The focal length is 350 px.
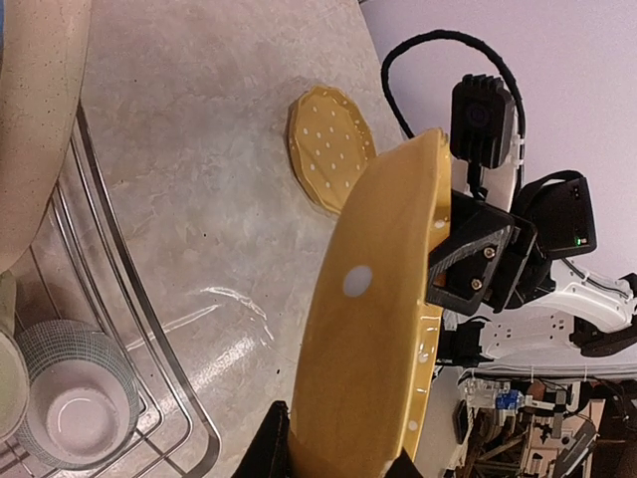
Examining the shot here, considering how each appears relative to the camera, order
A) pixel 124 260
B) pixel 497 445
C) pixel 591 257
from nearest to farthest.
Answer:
pixel 124 260
pixel 591 257
pixel 497 445

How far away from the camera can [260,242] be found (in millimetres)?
390

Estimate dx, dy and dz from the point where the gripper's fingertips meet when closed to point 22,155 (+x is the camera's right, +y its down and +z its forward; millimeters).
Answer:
(-111, -82, 0)

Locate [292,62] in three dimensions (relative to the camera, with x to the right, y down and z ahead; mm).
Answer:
(-39, -251, 454)

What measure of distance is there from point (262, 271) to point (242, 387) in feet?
0.429

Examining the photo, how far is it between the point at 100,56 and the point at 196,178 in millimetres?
157

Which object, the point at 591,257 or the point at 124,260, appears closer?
the point at 124,260

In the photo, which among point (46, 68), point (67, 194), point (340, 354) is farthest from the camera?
point (67, 194)

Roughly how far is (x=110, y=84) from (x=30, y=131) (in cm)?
21.1

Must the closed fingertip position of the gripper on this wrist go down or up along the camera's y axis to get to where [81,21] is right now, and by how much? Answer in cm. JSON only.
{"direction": "up", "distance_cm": 13.2}

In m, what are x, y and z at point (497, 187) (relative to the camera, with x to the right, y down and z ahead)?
(0.116, -0.034, 0.209)

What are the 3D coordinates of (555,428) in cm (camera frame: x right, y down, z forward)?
(68.1, 54.4, 75.0)

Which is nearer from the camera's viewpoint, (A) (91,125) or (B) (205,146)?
(A) (91,125)

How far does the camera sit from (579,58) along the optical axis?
0.489m

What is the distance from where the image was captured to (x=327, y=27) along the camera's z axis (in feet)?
1.757

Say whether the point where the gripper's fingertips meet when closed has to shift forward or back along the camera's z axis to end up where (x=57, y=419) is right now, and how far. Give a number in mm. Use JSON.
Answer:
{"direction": "forward", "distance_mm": 47}

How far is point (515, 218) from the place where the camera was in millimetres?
201

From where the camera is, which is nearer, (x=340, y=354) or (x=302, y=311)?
(x=340, y=354)

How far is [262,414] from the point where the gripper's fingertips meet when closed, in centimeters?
31.5

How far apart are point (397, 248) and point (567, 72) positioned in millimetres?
729

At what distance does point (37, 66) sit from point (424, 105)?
2.494ft

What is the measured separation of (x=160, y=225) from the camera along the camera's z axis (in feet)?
0.975

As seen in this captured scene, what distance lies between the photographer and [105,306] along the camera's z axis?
249mm

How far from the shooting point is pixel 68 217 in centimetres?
23.0

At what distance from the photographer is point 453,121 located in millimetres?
198

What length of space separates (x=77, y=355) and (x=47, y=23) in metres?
0.180

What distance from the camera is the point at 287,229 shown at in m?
0.424
